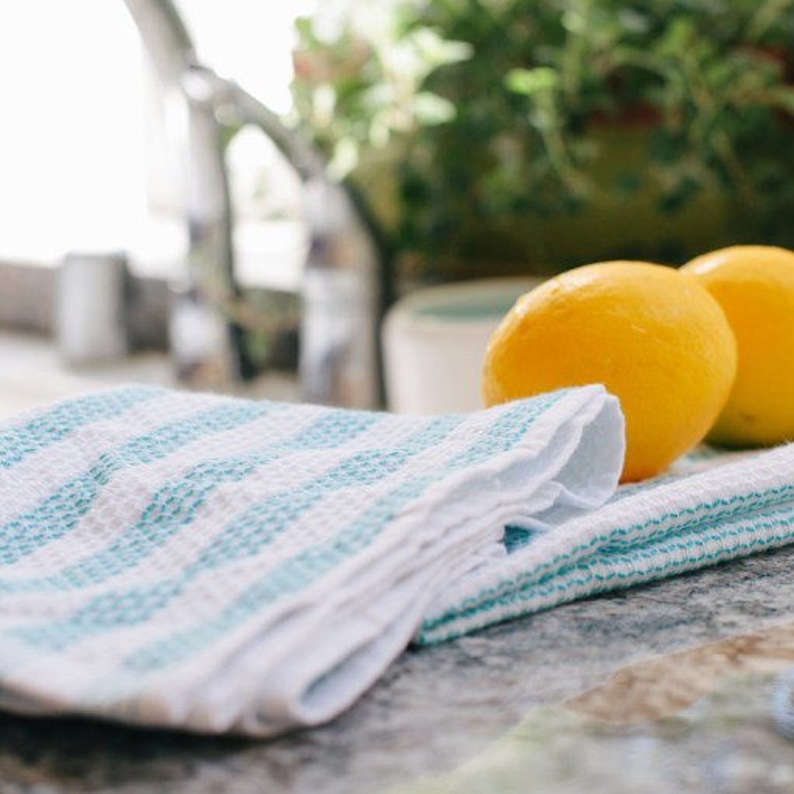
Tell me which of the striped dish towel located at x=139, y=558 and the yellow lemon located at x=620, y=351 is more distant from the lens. yellow lemon
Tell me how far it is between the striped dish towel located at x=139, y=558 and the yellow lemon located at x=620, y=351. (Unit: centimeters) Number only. 18.8
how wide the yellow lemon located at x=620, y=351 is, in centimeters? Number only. 6.7
